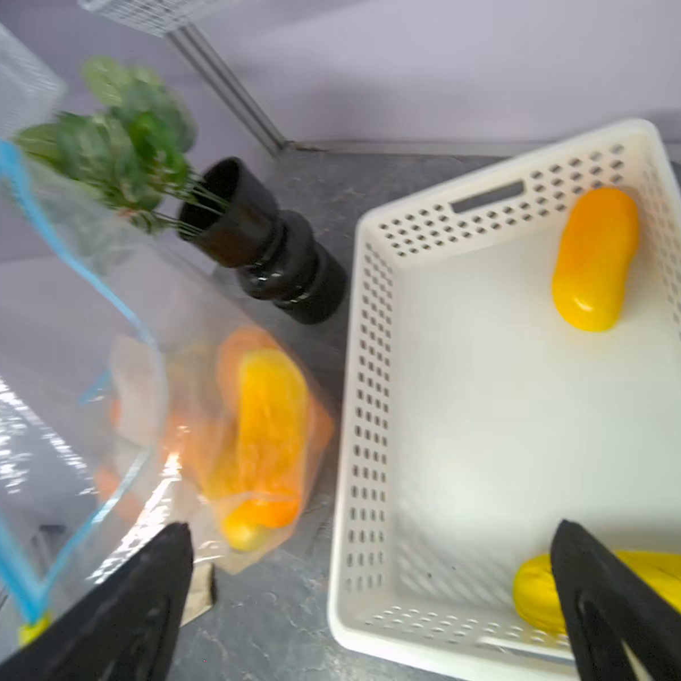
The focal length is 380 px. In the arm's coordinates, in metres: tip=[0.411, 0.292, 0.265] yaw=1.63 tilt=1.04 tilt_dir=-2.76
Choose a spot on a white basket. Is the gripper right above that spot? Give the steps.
White basket: at (368, 353)
Where the gripper would land: (526, 554)
Gap right in the picture ~ -0.103 m
Gap up in the picture ~ 0.152 m
Picture right, in the arm's axes = (cos(yaw), sin(yaw)) = (cos(1.63), sin(1.63)) = (-0.059, 0.998)
Picture up, in the arm's axes = (-sin(yaw), cos(yaw)) = (-0.998, -0.059)
Move = gap right * picture right + gap up * picture up = -0.103 * (-0.059, 0.998) + 0.152 * (-0.998, -0.059) = (-0.146, -0.112) m
Goal = tip + move = (0.411, 0.292) + (-0.146, -0.112) = (0.265, 0.180) m
Length of the move = sqrt((-0.146)**2 + (-0.112)**2) = 0.184 m
Lined up (within 0.02 m)? 0.184 >= 0.02, so no
